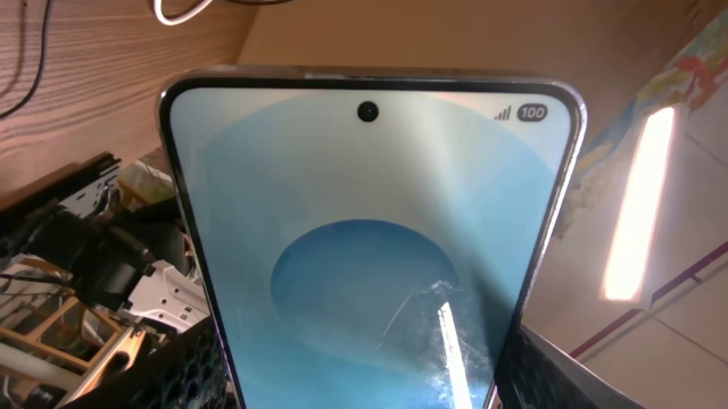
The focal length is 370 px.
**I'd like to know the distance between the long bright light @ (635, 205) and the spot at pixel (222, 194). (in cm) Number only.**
246.1

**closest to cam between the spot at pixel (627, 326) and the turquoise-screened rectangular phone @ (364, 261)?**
turquoise-screened rectangular phone @ (364, 261)

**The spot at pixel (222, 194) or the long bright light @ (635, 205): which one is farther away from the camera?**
long bright light @ (635, 205)

